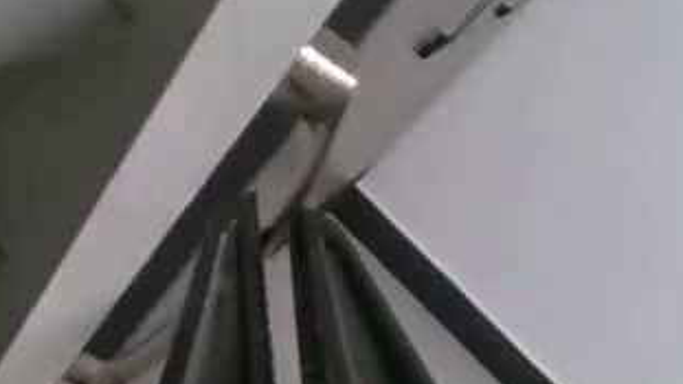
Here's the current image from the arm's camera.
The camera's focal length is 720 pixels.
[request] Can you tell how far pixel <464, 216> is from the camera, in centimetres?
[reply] ~100.0 cm
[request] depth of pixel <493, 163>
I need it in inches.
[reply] ~37.8 in
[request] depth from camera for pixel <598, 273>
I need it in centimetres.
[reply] ~92.2 cm
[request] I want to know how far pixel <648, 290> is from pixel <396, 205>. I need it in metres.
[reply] ~0.324 m
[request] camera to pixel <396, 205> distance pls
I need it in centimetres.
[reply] ~102.6 cm
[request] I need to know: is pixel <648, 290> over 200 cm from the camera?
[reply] No
